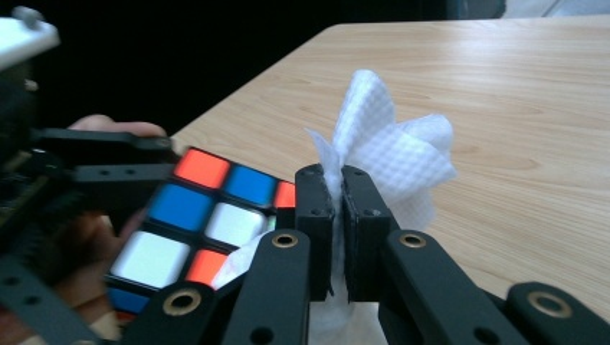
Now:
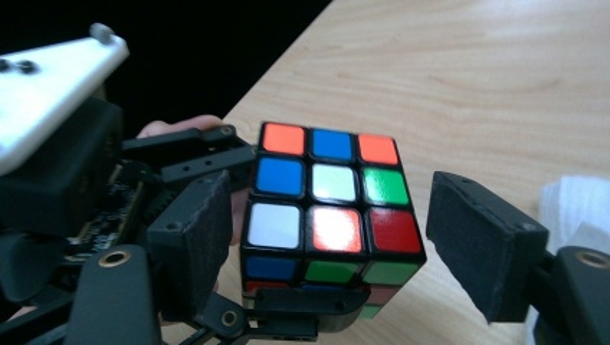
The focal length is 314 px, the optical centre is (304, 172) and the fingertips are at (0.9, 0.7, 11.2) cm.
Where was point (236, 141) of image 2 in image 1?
[170, 155]
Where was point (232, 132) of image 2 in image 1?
[168, 146]
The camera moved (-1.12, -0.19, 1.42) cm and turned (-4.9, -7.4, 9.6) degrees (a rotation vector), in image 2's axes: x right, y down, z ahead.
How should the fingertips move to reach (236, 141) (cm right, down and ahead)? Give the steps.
In image 1: (170, 155)
Lens distortion: too large to triangulate
Depth by eye ≈ 16.2 cm
Right of the camera = (x - centre x) * depth / focal length = (236 - 304) * 16.2 / 314 = -3.5 cm
Down from the camera = (y - centre y) * depth / focal length = (141 - 172) * 16.2 / 314 = -1.6 cm
From the fingertips = (right, down, depth) - fingertips = (-3.5, -1.6, 16.2) - (0.9, 0.7, 11.2) = (-4.4, -2.3, 5.0) cm
Between the fingers? no
